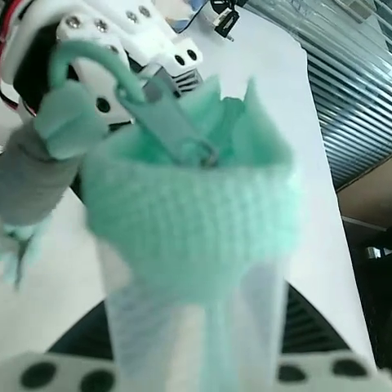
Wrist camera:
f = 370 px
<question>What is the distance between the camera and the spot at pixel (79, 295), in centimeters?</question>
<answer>34.0 cm.</answer>
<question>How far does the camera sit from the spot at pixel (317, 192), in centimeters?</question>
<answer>Maybe 58.1 cm.</answer>
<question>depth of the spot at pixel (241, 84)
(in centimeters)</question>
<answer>The camera is 57.0 cm from the spot at pixel (241, 84).</answer>
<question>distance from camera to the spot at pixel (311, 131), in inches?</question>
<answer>Somewhere near 24.9 in.</answer>
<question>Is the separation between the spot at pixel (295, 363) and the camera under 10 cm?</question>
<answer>yes</answer>
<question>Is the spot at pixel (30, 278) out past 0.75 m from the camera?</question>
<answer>no</answer>
